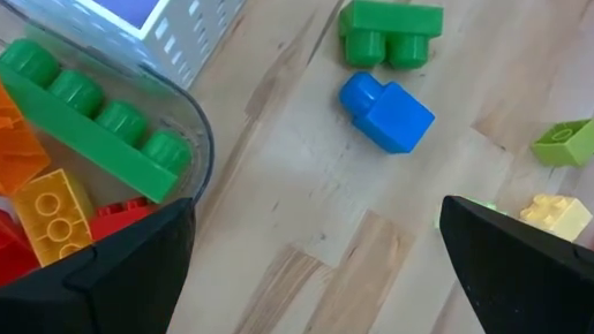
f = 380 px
Input: For the yellow brick near (x=557, y=213) to stay on its side of the gripper but get farther away, must it move right or left in the camera's view?
(A) left
(B) right
Output: B
Input: Compared with panning left, does panning the camera right carry more or less chance of the yellow brick near (x=557, y=213) blocking the middle of the view?
(A) less
(B) more
Output: B
Input: If the gripper's shell got scuffed by the green brick near (x=385, y=29), which side, left or right in the camera's view, would the scuff least likely be on?
(A) right
(B) left
Output: B
